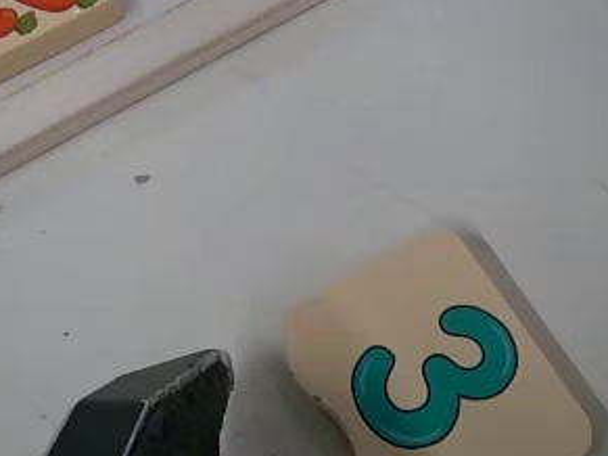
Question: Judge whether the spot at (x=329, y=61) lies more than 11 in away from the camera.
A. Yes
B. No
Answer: B. No

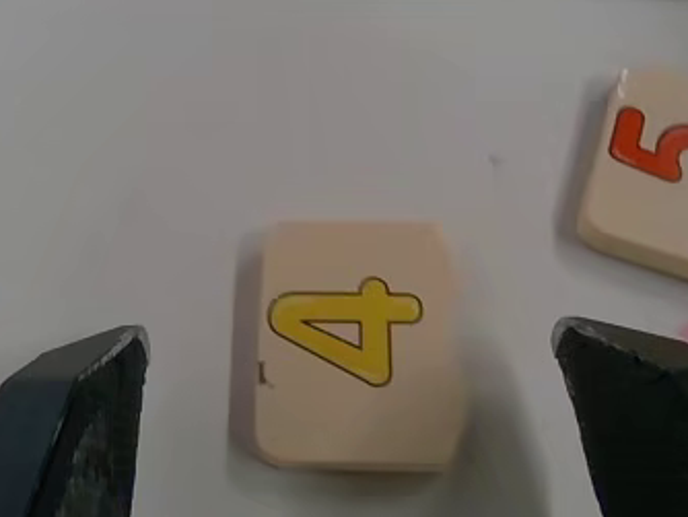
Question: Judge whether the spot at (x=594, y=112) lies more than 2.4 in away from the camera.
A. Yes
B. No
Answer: A. Yes

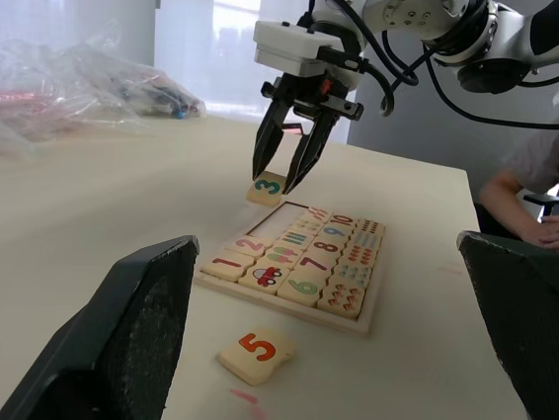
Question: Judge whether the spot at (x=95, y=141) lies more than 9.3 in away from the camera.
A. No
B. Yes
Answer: B. Yes

